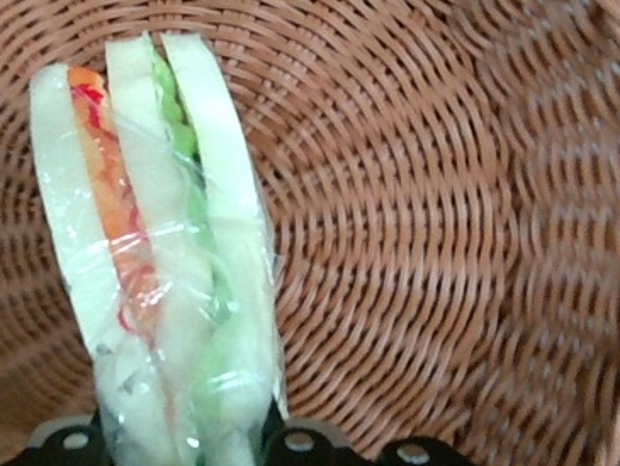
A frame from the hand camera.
Report the depth value at the sandwich at (160,255).
(A) 38 mm
(B) 87 mm
(C) 133 mm
(D) 57 mm
C

Along the viewing direction, how far away is the surface at (279,206)?
(A) 419 mm
(B) 116 mm
(C) 220 mm
(D) 61 mm
C

Find the distance between the surface at (439,128) and the camera.
(A) 85 mm
(B) 136 mm
(C) 53 mm
(D) 218 mm
D

Need depth of the surface at (554,373) from the camera.
(A) 83 mm
(B) 133 mm
(C) 215 mm
C

